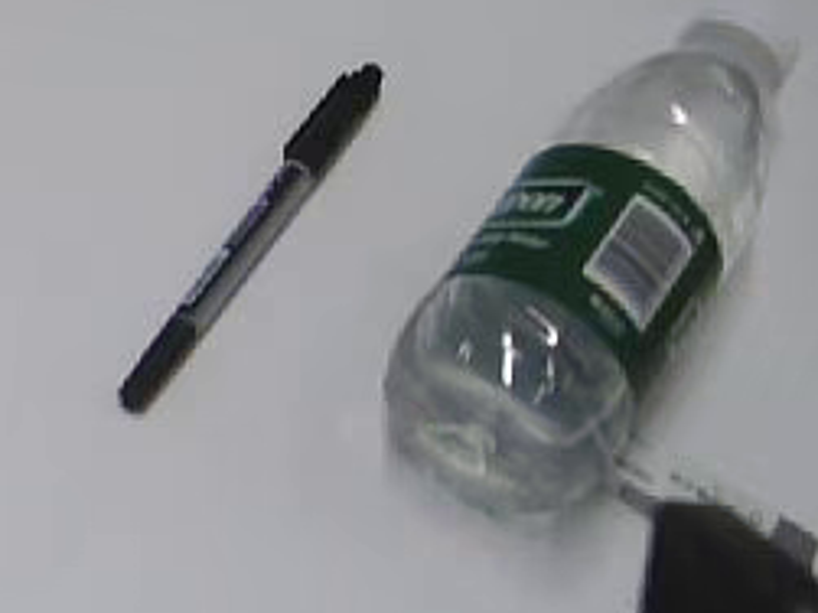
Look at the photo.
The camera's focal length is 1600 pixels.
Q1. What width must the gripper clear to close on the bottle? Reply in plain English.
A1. A gripper closing on the bottle needs an opening of about 5.4 centimetres.

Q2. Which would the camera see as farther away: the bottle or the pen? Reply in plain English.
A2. Out of the bottle and the pen, the one further from the camera is the pen.

